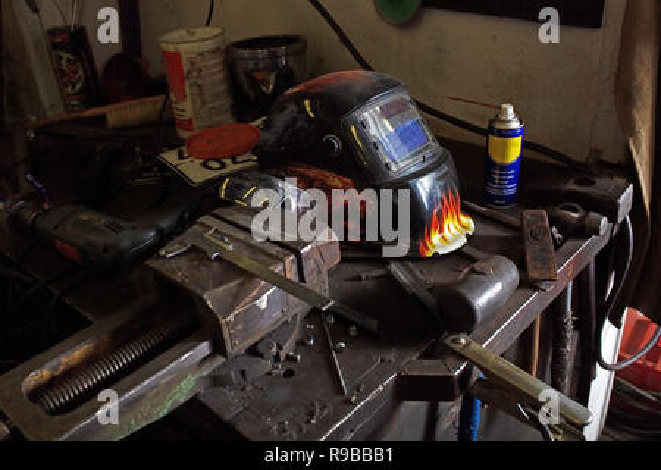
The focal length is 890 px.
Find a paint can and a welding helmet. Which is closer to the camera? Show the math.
Paint can: pixel (197, 78), depth ≈ 158.4 cm
Welding helmet: pixel (366, 153), depth ≈ 118.1 cm
Depths: 118.1 < 158.4
Closer to the camera: welding helmet
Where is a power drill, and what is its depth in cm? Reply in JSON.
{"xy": [87, 234], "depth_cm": 127.1}
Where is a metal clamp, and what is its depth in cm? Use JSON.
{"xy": [525, 387], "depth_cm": 97.1}
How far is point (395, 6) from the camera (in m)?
1.485
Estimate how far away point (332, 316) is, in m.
1.123
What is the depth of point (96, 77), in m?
1.919
